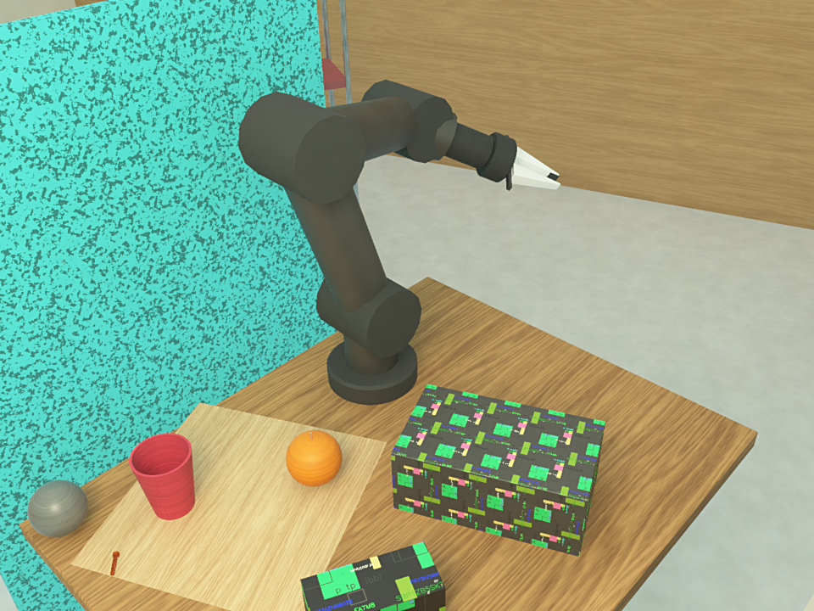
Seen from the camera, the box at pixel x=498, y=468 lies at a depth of 35.3 inches.
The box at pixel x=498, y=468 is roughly 6.2 inches across.
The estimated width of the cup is 2.4 inches.
